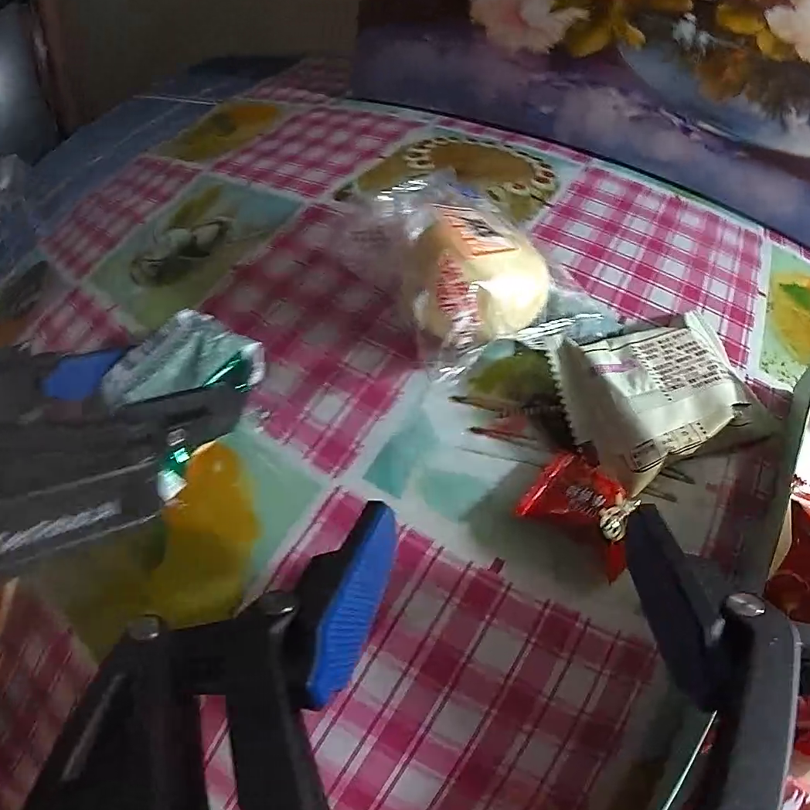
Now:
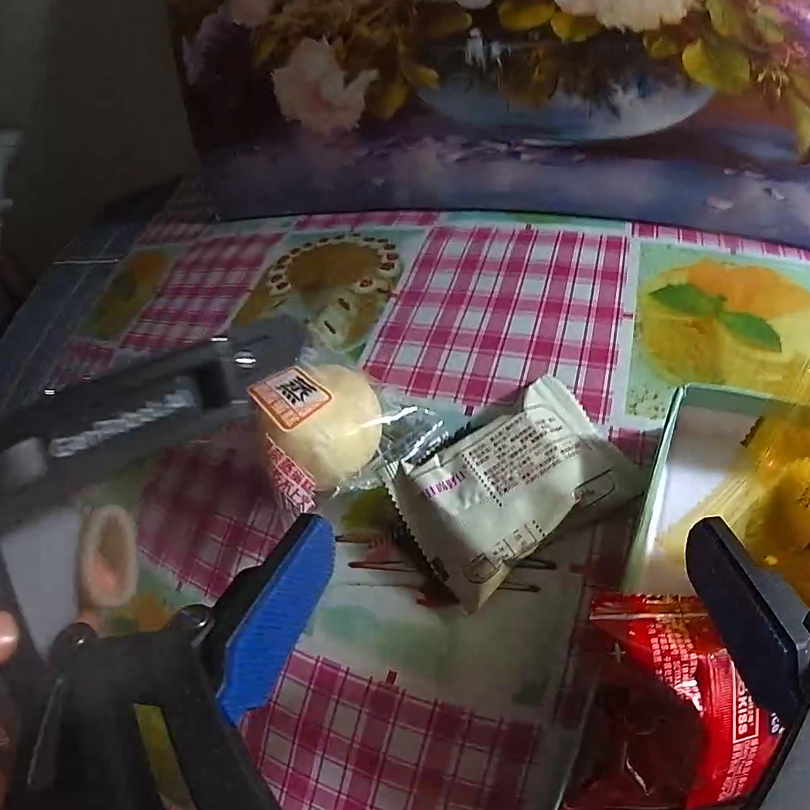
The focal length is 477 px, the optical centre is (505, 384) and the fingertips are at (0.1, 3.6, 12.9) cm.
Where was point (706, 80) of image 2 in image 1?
out of view
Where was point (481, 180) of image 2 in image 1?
[646, 142]
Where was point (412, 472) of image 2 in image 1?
[581, 347]
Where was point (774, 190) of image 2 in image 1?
out of view
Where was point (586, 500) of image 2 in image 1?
[737, 420]
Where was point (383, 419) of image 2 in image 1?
[553, 290]
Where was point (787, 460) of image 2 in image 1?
out of view
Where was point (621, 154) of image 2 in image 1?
[775, 165]
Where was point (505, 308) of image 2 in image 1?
[658, 250]
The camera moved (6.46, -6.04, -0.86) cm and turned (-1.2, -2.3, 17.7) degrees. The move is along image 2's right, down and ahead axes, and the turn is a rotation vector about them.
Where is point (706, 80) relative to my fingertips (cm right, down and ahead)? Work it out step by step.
Same point in image 1: out of view, so can't triangulate
Depth by eye ≈ 19.7 cm
Right of the camera ≈ 10.5 cm
Down from the camera ≈ -15.9 cm
From the fingertips = (right, down, depth) − fingertips = (10.5, -15.9, 19.7) − (0.1, 3.6, 12.9) = (10.4, -19.5, 6.8) cm
Would the fingertips close on that exact spot? no
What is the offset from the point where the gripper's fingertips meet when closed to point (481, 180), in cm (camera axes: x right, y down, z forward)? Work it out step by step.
Same point in image 1: (646, 142)
Lens distortion: too large to triangulate
Depth by eye ≈ 27.7 cm
Right of the camera ≈ -1.5 cm
Down from the camera ≈ -12.7 cm
From the fingertips = (right, down, depth) − fingertips = (-1.5, -12.7, 27.7) − (0.1, 3.6, 12.9) = (-1.6, -16.3, 14.8) cm
Would the fingertips close on that exact spot? no
